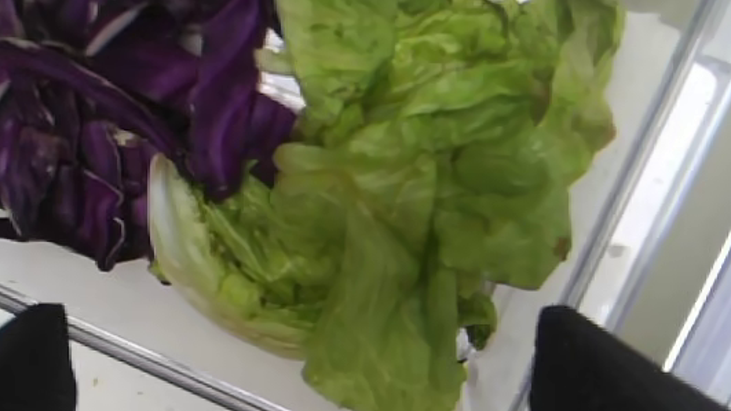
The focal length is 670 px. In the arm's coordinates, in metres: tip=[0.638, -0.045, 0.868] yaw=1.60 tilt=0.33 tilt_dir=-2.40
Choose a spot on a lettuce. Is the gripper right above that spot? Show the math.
Lettuce: pixel (438, 206)
Going straight down, the gripper lands at: (350, 271)
Error right in the picture ≈ 0.023 m
Error up in the picture ≈ 0.018 m
Picture right, in the arm's axes = (cos(yaw), sin(yaw)) = (cos(1.60), sin(1.60)) = (-0.029, 1.000)
Picture up, in the arm's axes = (-sin(yaw), cos(yaw)) = (-1.000, -0.029)
Move = error right × picture right + error up × picture up = 0.023 × (-0.029, 1.000) + 0.018 × (-1.000, -0.029) = (-0.019, 0.022) m
New position = tip + move = (0.638, -0.045) + (-0.019, 0.022) = (0.619, -0.023) m
Distance to move = √((-0.019)² + 0.022²) = 0.029 m
Lined up (within 0.02 m)? 0.029 ≥ 0.02, so no
